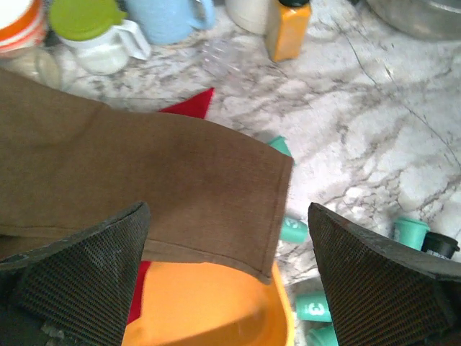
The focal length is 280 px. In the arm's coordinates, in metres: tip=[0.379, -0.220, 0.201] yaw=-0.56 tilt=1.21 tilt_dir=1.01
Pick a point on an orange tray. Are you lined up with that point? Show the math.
Orange tray: at (202, 304)
Spot straight below the gripper: (223, 235)
Offset right in the image ≈ -0.024 m
Offset up in the image ≈ -0.066 m
Image right, in the arm's axes = (cos(yaw), sin(yaw)) = (cos(-0.56), sin(-0.56)) = (0.847, -0.531)
Image up, in the arm's axes = (-sin(yaw), cos(yaw)) = (0.531, 0.847)
Move = offset right × image right + offset up × image up = -0.024 × (0.847, -0.531) + (-0.066) × (0.531, 0.847) = (-0.055, -0.043) m
Target = tip + move = (0.379, -0.220) + (-0.055, -0.043) = (0.324, -0.263) m
Length of the move = √((-0.055)² + (-0.043)²) = 0.070 m
Lined up (within 0.02 m)? 0.070 ≥ 0.02, so no
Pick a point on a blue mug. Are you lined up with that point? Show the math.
Blue mug: at (167, 21)
Spot straight below the gripper: (223, 235)
Offset right in the image ≈ -0.081 m
Offset up in the image ≈ 0.291 m
Image right, in the arm's axes = (cos(yaw), sin(yaw)) = (cos(-0.56), sin(-0.56)) = (0.847, -0.531)
Image up, in the arm's axes = (-sin(yaw), cos(yaw)) = (0.531, 0.847)
Move = offset right × image right + offset up × image up = -0.081 × (0.847, -0.531) + 0.291 × (0.531, 0.847) = (0.086, 0.289) m
Target = tip + move = (0.379, -0.220) + (0.086, 0.289) = (0.465, 0.069) m
Length of the move = √(0.086² + 0.289²) = 0.302 m
Lined up (within 0.02 m)? 0.302 ≥ 0.02, so no
